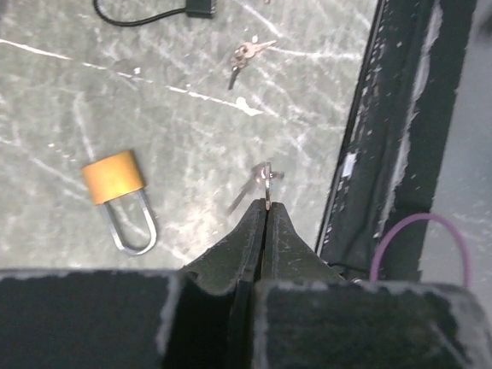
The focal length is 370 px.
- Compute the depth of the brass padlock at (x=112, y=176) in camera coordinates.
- 40.2cm
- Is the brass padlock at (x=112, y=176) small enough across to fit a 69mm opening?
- Yep
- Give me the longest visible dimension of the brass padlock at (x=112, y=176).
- 11.5cm
